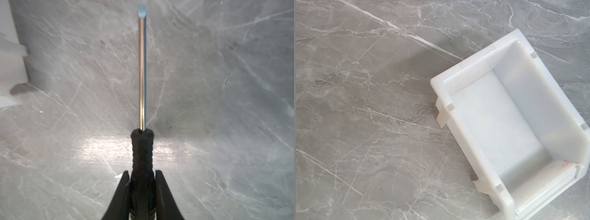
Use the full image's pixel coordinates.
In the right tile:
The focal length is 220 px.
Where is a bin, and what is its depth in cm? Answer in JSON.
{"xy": [473, 63], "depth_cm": 24.1}
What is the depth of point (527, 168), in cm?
29.9
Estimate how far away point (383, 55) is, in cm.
32.3
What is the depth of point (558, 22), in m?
0.355
